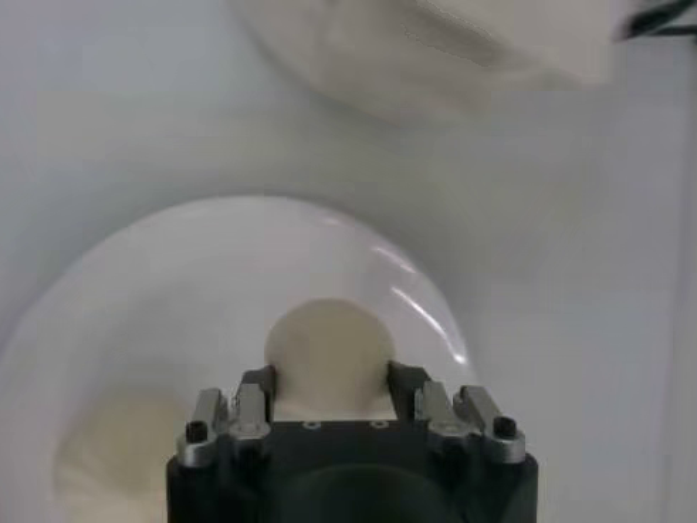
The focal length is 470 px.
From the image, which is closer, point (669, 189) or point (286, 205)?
point (286, 205)

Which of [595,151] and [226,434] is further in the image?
[595,151]

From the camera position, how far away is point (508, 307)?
1.147 ft

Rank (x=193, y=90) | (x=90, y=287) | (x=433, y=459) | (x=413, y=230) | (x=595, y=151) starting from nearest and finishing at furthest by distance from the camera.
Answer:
(x=433, y=459) < (x=90, y=287) < (x=193, y=90) < (x=413, y=230) < (x=595, y=151)

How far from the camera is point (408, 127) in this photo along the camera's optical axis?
0.328 metres

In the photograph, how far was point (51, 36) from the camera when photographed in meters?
0.262

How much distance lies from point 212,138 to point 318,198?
0.077 m

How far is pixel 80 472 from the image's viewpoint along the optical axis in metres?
0.257

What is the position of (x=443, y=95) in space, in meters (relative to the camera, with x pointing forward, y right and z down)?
(0.282, 0.055, -0.097)

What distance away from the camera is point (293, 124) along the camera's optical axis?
0.997ft

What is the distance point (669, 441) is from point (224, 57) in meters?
0.446

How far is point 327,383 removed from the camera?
0.737 ft

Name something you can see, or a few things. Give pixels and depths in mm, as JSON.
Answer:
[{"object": "bun", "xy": [328, 356], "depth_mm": 227}]

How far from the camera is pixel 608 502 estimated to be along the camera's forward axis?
1.229 ft

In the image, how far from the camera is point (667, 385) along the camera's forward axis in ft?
1.290

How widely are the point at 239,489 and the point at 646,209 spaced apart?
1.267ft

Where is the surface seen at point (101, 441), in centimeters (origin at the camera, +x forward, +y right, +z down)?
(26.1, -14.5, 10.6)

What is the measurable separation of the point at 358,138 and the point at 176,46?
0.128 metres
